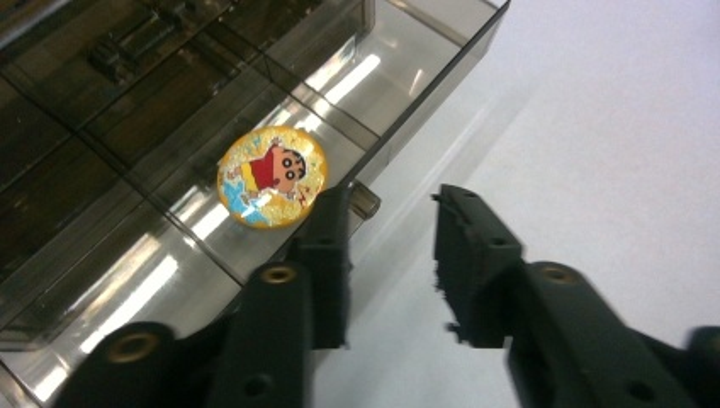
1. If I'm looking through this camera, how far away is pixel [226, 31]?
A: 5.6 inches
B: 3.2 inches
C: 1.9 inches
A
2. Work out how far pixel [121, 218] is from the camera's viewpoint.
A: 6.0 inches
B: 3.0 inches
A
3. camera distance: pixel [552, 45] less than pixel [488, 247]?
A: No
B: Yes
A
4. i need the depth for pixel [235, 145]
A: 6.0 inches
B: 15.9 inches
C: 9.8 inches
A
